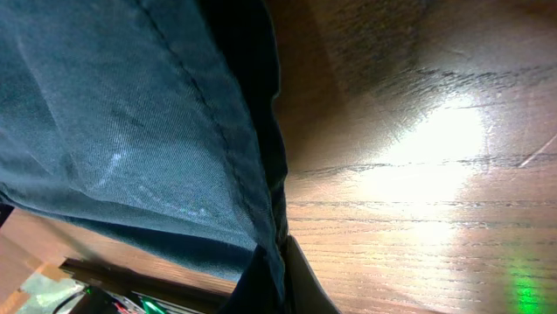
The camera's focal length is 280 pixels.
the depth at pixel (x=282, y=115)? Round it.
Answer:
4 inches.
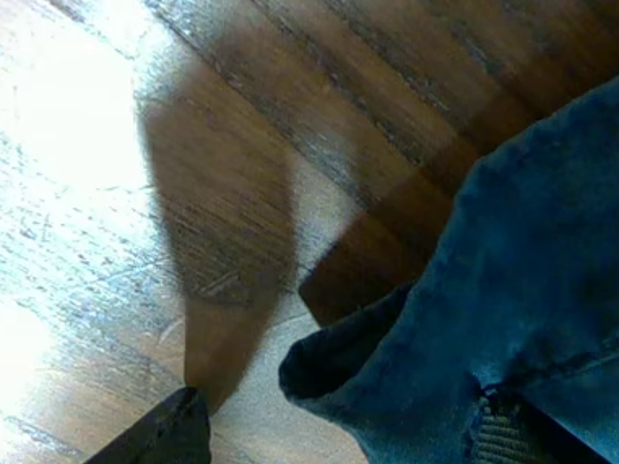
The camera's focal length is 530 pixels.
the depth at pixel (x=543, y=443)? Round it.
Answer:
3 inches.
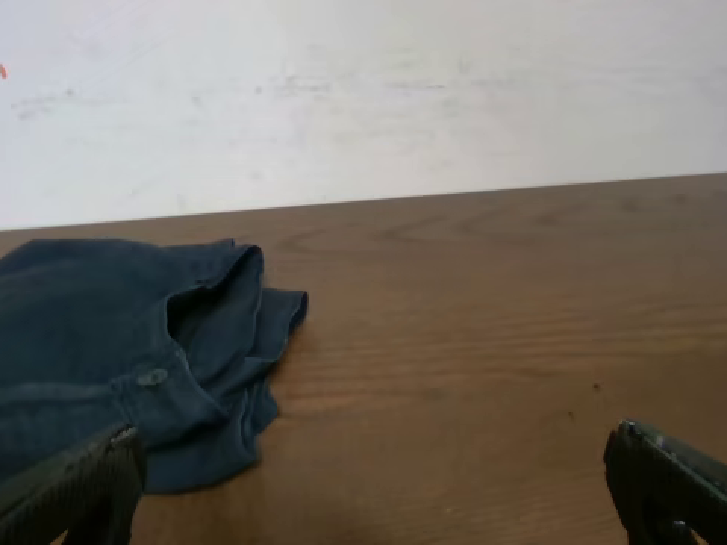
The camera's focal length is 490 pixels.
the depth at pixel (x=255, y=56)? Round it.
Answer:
21 inches.
